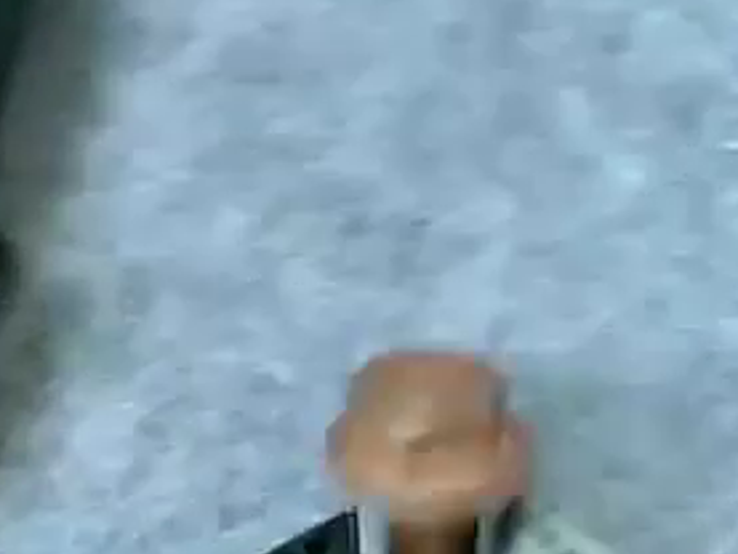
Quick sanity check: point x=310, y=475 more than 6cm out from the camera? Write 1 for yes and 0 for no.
1
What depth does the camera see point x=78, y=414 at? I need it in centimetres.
13.4
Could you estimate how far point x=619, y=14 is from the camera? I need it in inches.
4.5
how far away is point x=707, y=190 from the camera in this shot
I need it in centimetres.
11.7
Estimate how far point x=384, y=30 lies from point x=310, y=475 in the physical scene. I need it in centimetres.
4.8
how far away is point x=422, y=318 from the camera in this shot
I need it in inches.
4.9
